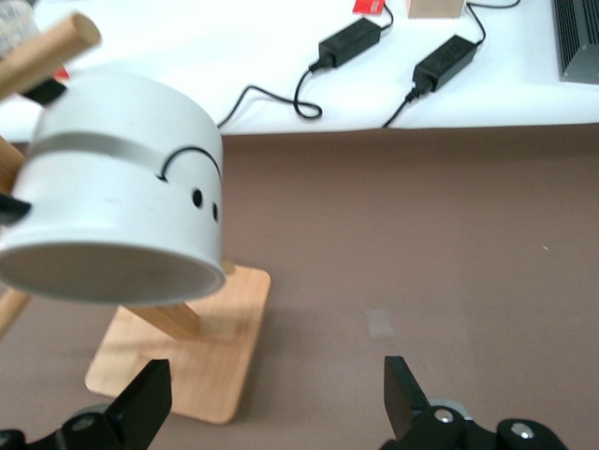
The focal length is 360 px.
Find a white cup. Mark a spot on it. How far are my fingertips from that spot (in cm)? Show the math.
Where the fingertips would meet: pixel (279, 366), depth ≈ 16.4 cm
White cup: pixel (119, 178), depth ≈ 13.5 cm
Forward = object depth − fingertip depth = 13.5 − 16.4 = -2.9 cm
Right of the fingertips ≈ -5.8 cm
Down from the fingertips ≈ -8.1 cm
Distance = √(forward² + right² + down²) = √((-2.9)² + (-5.8)² + (-8.1)²) = 10.4 cm
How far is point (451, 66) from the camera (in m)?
0.557
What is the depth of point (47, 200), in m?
0.128
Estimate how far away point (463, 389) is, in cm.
34.9
